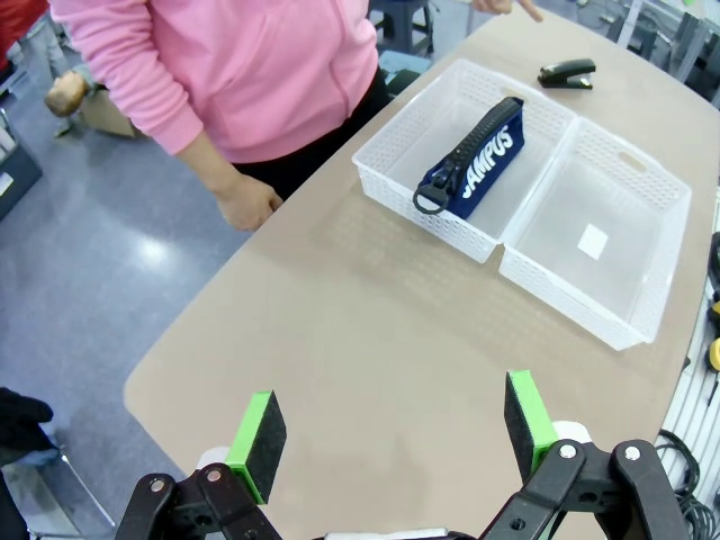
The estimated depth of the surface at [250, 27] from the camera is 461 millimeters.
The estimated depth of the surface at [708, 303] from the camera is 600 millimeters.
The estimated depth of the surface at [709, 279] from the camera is 621 millimeters.
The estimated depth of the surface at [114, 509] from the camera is 1143 millimeters.
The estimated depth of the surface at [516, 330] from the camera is 472 millimeters.
